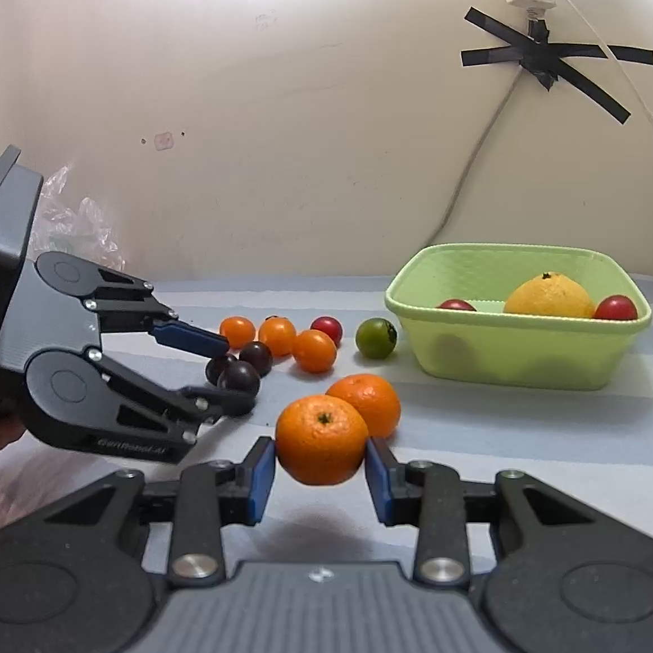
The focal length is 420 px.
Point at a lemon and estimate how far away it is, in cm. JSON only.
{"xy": [551, 294], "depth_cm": 22.5}
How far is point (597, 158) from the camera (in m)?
0.360
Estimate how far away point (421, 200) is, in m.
0.466
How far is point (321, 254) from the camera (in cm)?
54.6
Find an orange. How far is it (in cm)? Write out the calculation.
Pixel: (320, 433)
Edge pixels: (275, 440), (366, 440)
Size in pixels = 366 - 275 = 91 px
Physical size ≈ 3.1 cm
Depth = focal length × physical size / size in pixels = 420 × 3.1 / 91 = 14.3 cm
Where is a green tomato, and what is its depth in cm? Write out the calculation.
Pixel: (377, 334)
Edge pixels: (355, 338), (396, 338)
Size in pixels = 396 - 355 = 41 px
Physical size ≈ 3.0 cm
Depth = focal length × physical size / size in pixels = 420 × 3.0 / 41 = 30.7 cm
